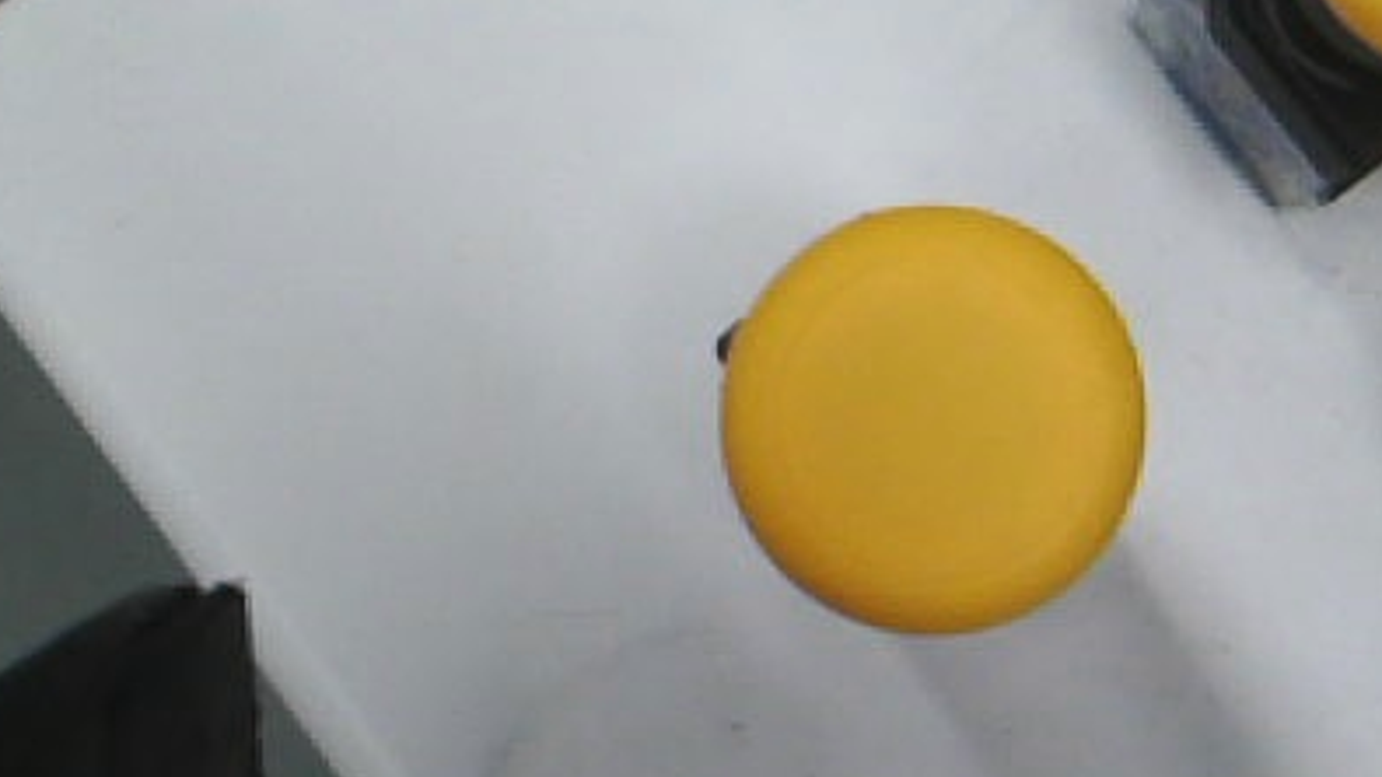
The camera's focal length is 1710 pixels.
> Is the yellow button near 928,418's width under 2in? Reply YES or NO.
YES
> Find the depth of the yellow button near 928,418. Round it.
Around 15cm.
